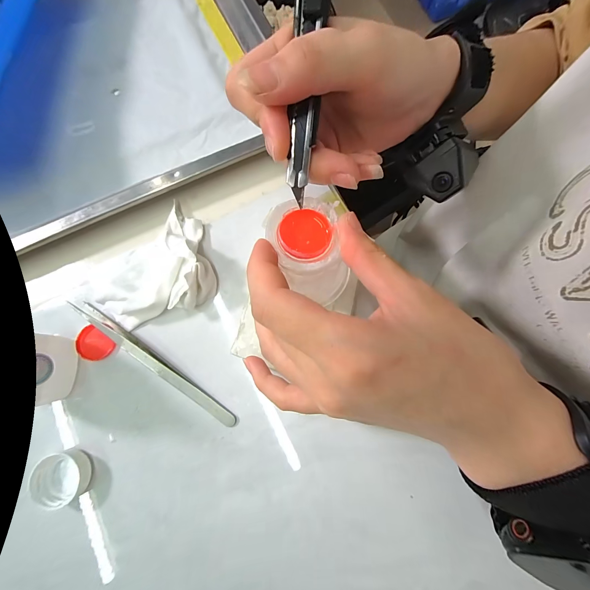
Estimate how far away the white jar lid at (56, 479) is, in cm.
17.2
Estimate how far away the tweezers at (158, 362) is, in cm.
18.6
